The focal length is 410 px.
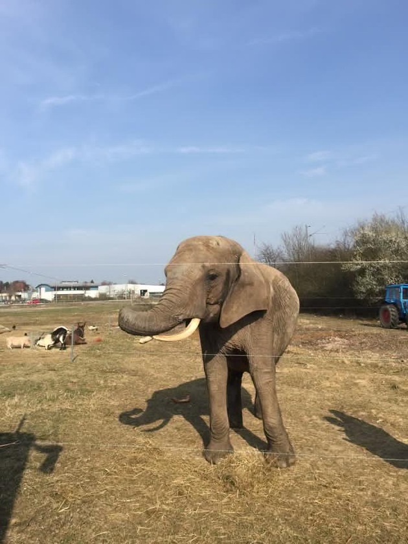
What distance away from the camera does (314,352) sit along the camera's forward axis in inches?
504

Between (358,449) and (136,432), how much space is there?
2.95 m

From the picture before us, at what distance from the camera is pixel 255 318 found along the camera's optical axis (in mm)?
4598

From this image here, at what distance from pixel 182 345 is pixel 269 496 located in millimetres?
11715

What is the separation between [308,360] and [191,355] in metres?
3.66

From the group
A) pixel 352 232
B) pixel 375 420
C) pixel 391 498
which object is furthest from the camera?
pixel 352 232

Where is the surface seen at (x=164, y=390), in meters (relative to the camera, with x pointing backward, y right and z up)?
(-8.52, -0.83, -2.46)

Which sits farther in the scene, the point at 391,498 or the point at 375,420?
the point at 375,420

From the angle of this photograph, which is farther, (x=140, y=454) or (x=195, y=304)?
(x=140, y=454)

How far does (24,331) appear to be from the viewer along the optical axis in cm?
1989

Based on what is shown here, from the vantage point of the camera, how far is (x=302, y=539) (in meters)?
3.16

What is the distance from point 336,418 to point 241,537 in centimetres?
370

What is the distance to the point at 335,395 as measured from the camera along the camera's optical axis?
7.80 metres

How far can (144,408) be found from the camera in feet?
23.9

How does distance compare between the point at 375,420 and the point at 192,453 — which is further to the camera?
the point at 375,420

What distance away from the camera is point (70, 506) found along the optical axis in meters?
3.69

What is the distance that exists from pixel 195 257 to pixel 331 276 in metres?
8.10

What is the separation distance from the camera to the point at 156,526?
11.0 feet

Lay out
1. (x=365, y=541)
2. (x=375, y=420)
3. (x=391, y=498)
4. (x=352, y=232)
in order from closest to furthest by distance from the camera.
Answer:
(x=365, y=541) → (x=391, y=498) → (x=375, y=420) → (x=352, y=232)

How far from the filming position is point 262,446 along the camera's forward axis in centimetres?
523

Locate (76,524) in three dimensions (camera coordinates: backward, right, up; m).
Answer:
(-3.40, -1.06, -2.10)

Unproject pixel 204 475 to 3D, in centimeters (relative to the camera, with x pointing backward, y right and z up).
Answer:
(-430, 1, -214)

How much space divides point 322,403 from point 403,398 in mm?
1488
